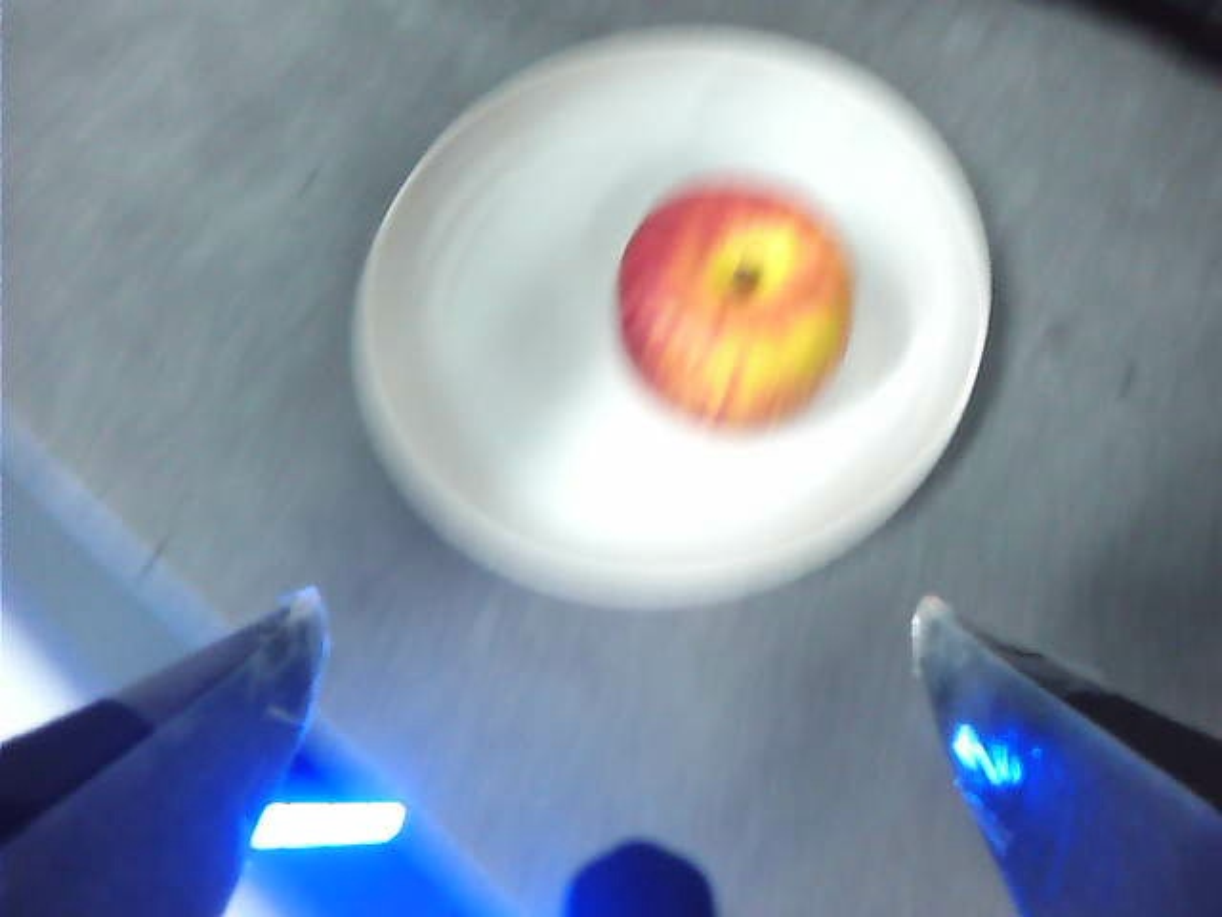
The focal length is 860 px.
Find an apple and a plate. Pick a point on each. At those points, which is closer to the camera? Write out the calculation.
Apple: at (736, 277), depth ≈ 22.8 cm
Plate: at (516, 421), depth ≈ 29.6 cm
Depths: 22.8 < 29.6
Answer: apple
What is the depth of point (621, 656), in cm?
27.2
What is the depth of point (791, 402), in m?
0.239
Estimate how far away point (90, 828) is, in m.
0.078
